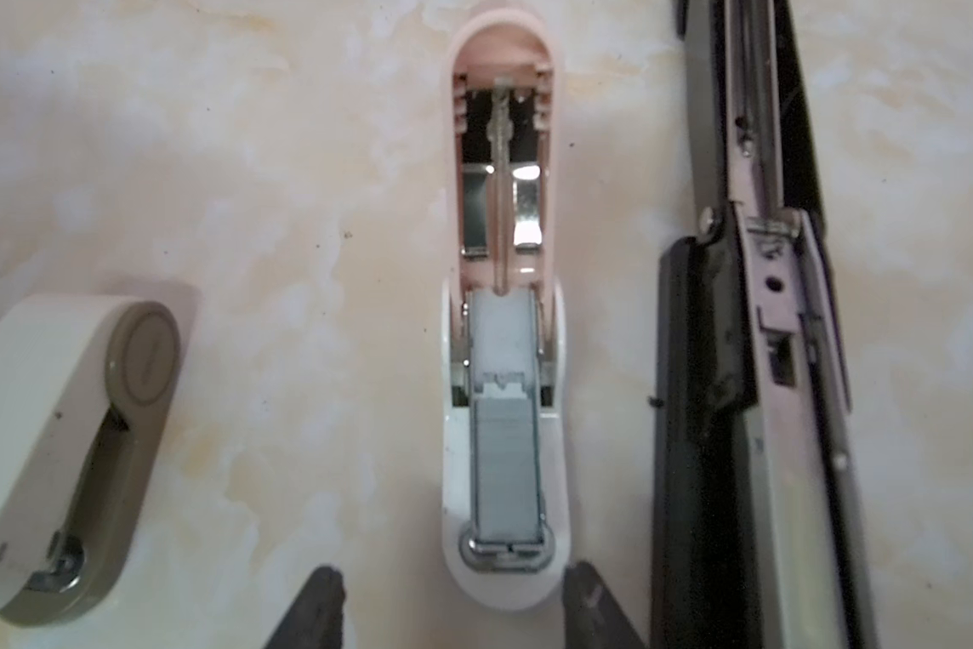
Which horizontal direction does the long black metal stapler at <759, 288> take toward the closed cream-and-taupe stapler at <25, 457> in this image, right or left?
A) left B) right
A
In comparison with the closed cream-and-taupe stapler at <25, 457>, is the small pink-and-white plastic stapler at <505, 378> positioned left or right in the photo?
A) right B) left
A
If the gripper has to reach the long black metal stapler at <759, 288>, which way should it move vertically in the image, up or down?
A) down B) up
B
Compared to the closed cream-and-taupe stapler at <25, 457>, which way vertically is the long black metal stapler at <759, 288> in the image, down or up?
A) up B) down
A
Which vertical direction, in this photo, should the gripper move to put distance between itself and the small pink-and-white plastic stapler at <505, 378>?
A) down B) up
A
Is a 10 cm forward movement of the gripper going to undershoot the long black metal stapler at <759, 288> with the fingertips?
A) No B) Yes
A
